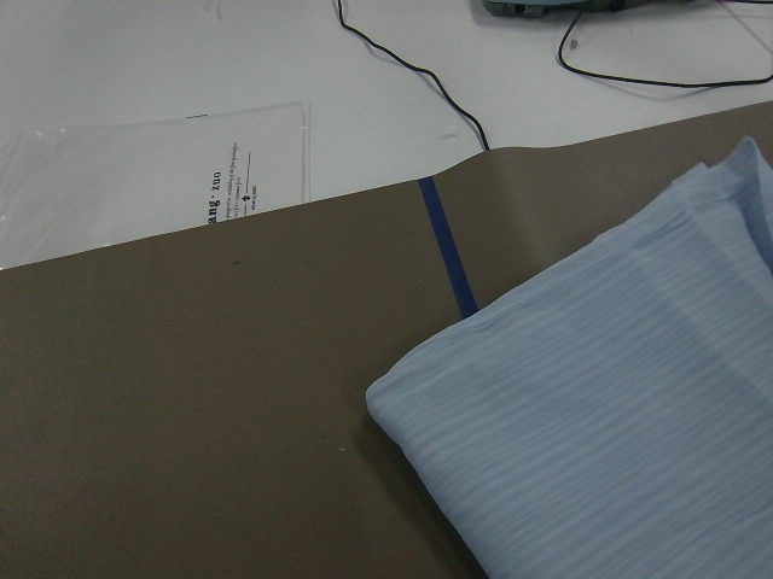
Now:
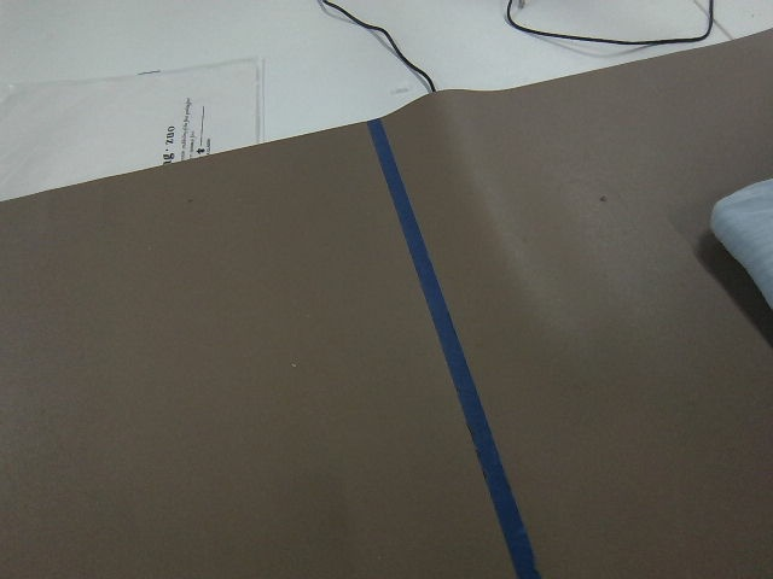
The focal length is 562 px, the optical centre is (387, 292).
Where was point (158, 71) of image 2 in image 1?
[206, 115]
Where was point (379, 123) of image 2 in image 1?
[432, 182]
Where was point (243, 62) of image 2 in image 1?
[289, 106]
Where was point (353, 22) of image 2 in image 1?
[400, 64]
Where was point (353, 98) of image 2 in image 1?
[400, 144]
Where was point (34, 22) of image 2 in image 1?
[87, 64]
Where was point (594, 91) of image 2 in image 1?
[660, 148]
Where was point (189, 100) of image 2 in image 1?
[235, 146]
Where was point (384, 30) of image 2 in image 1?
[432, 73]
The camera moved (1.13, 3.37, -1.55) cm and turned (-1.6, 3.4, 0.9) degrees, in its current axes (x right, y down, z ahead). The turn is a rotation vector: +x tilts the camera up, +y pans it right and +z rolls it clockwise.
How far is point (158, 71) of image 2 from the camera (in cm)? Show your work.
Match in image 1: (206, 115)
Lens distortion: small
Corrected for the turn = (206, 115) rotated by (1.6, -3.4, -0.9) degrees = (164, 97)
Shift in y = 97 - 71 = 26 px
Pixels from centre = 97 - 292 = -195 px
Depth = (focal length * move down - pixels from centre * move ahead) / shift = (562 * 3.37 - (-195) * (-1.55)) / 26 = (1893.94 - 302.25) / 26 = 1591.69 / 26 = 61.2 cm
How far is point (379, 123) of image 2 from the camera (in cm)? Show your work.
Match in image 1: (432, 182)
Lens distortion: small
Corrected for the turn = (432, 182) rotated by (1.6, -3.4, -0.9) degrees = (397, 166)
Shift in y = 166 - 123 = 43 px
Pixels from centre = 166 - 292 = -126 px
Depth = (focal length * move down - pixels from centre * move ahead) / shift = (562 * 3.37 - (-126) * (-1.55)) / 43 = (1893.94 - 195.3) / 43 = 1698.64 / 43 = 39.5 cm
